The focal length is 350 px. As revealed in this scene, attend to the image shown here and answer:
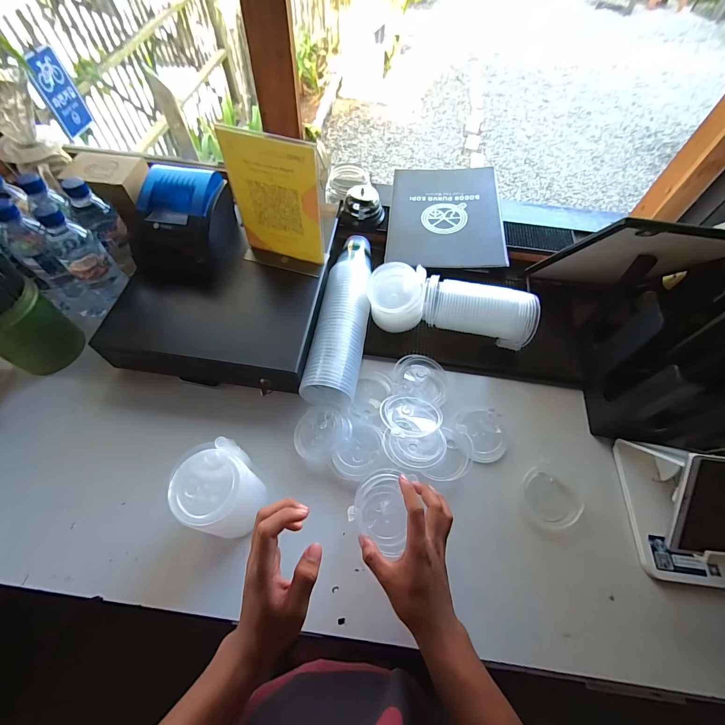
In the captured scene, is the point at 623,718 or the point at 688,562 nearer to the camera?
the point at 688,562

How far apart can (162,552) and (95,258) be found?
45.6 cm

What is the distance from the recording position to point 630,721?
1076 mm

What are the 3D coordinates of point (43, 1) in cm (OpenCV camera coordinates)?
(-125.5, -141.9, 138.2)

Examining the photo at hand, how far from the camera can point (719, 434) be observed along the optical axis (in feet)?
1.831

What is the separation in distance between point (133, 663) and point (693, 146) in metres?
2.071

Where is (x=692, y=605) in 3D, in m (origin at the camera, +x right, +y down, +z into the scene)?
(0.448, 0.331, 0.478)

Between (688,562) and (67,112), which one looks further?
(67,112)

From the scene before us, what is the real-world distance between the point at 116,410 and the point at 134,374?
0.066 m

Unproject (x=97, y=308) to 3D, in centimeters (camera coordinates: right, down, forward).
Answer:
(-52.3, -10.8, 69.5)

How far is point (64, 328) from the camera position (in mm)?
599

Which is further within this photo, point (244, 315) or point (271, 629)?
point (244, 315)

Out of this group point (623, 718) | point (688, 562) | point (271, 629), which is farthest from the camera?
point (623, 718)

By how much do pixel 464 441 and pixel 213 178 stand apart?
61.1 cm

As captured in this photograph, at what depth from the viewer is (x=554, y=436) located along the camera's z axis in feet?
1.954

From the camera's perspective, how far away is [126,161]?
0.608 metres

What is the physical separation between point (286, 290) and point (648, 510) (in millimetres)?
692

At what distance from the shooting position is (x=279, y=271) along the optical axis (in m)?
0.666

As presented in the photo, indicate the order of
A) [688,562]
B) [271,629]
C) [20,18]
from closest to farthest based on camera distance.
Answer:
[271,629]
[688,562]
[20,18]

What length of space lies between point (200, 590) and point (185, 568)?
0.112 ft

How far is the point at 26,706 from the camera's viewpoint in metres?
1.052

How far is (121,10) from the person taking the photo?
1717mm

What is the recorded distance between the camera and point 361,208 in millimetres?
741
